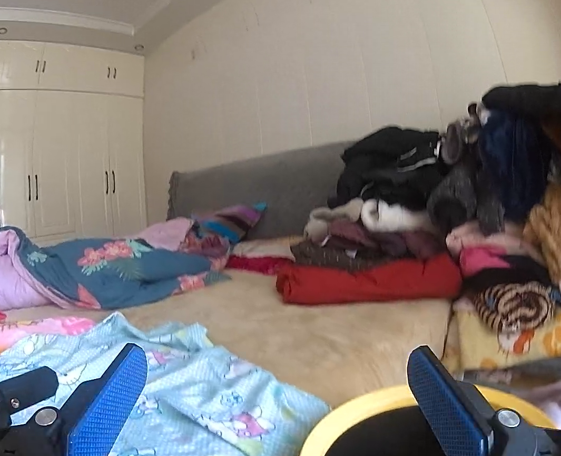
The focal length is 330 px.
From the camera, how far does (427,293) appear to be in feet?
2.606

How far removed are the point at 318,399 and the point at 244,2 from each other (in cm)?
279.1

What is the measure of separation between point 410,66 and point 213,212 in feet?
5.095

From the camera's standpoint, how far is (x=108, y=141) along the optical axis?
9.384 feet

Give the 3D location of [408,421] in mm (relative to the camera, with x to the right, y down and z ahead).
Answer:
(159, 233, 321)

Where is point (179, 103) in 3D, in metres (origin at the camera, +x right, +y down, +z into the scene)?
(-0.934, -1.179, 2.772)

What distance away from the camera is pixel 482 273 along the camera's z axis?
734 mm

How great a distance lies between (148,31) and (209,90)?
1152 millimetres

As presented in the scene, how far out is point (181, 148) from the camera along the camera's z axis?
276.9cm

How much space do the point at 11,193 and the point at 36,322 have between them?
2.340 meters

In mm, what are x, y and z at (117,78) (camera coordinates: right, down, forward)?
(-1714, -1635, 2881)

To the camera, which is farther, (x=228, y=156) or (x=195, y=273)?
(x=228, y=156)

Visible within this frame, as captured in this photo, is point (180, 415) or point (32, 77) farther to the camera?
point (32, 77)

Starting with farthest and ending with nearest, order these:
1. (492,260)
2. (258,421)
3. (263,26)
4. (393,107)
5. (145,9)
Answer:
(145,9) → (263,26) → (393,107) → (492,260) → (258,421)

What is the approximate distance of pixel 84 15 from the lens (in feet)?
7.281

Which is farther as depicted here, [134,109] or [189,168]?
[134,109]

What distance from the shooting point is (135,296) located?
0.990 metres

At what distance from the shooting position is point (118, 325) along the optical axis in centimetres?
63.2

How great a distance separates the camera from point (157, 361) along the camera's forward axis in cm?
50.5

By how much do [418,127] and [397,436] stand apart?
5.228 ft

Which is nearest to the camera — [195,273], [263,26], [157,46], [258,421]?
[258,421]

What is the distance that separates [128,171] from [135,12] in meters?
1.684

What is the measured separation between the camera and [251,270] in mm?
1446
